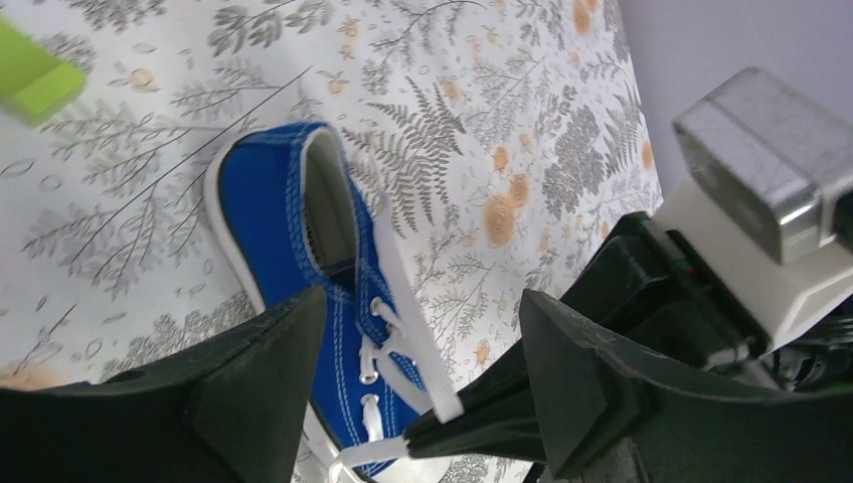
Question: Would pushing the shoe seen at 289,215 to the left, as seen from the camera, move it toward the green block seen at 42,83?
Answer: Yes

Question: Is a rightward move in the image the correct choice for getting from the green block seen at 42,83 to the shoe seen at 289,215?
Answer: Yes

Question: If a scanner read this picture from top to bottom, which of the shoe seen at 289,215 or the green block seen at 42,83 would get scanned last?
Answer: The shoe

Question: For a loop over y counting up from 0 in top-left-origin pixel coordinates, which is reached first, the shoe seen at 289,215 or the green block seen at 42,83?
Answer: The green block

